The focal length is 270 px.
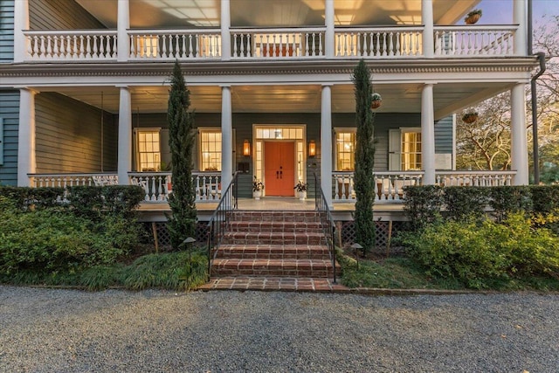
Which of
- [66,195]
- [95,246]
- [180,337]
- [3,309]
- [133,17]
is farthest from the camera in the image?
[133,17]

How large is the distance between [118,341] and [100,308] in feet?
3.15

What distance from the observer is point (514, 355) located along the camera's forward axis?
2.47 metres

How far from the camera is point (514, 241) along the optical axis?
411 cm

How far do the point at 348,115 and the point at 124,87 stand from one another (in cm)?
662

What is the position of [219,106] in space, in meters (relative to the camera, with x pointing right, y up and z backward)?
(-1.91, 2.57, -8.46)

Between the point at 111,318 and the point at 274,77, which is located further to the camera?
the point at 274,77

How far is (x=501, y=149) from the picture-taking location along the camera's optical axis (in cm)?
1354

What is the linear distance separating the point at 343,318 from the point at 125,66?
6.78 metres

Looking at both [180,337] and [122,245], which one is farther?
[122,245]

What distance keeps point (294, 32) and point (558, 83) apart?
13.1 m

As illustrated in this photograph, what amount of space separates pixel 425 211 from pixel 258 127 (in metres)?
5.83

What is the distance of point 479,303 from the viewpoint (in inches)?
139

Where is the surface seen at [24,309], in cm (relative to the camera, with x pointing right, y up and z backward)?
(-320, -155, -333)

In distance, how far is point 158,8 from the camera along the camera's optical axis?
24.6ft

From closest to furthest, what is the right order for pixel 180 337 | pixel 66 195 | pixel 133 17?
1. pixel 180 337
2. pixel 66 195
3. pixel 133 17

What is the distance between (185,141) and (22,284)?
130 inches

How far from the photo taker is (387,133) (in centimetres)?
911

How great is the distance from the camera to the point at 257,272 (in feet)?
14.0

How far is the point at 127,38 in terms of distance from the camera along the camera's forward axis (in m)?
6.24

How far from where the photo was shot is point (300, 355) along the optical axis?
2443mm

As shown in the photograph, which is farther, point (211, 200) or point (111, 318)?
point (211, 200)

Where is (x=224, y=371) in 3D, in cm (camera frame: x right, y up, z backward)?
(-47, -156, -223)
